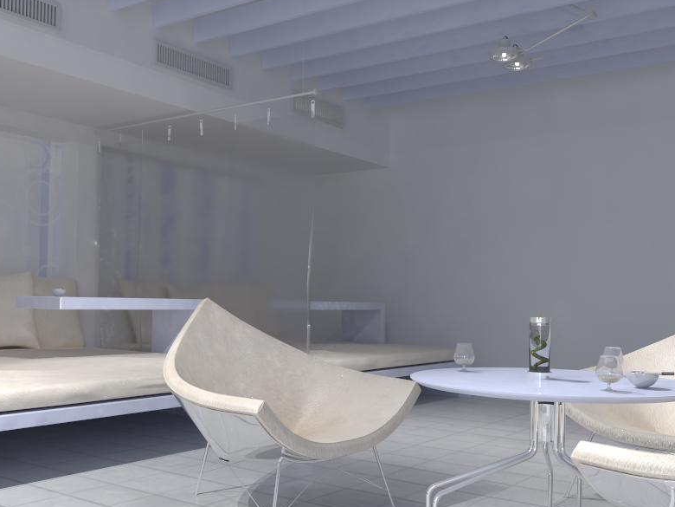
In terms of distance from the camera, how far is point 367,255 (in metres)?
7.28

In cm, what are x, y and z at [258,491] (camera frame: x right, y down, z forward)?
(-31, 94, 298)

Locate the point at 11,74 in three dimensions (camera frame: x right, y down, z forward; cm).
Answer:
(-184, -101, 431)

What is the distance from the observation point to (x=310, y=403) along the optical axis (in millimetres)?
2919

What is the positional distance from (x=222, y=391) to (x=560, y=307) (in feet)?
13.5

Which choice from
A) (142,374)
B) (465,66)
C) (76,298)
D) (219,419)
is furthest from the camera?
(465,66)

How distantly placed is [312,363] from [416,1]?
2524 mm

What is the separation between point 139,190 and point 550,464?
3.67 meters

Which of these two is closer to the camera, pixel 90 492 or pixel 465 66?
pixel 90 492

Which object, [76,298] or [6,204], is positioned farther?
[6,204]

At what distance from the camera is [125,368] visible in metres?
3.75

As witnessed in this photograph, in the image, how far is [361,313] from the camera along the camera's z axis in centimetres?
671

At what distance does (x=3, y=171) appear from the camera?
17.3 ft

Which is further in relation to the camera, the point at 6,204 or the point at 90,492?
the point at 6,204

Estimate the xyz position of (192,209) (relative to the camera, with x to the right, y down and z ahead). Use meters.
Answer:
(-0.95, -0.29, 5.02)

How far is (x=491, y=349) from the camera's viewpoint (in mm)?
6509

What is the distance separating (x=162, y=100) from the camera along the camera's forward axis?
4.89 metres

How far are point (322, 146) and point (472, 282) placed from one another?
1733 millimetres

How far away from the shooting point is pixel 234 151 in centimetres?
485

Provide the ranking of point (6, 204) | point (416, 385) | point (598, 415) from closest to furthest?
point (416, 385)
point (598, 415)
point (6, 204)

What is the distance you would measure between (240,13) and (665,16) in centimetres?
261

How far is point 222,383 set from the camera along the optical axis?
274 centimetres

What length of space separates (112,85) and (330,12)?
1447 mm
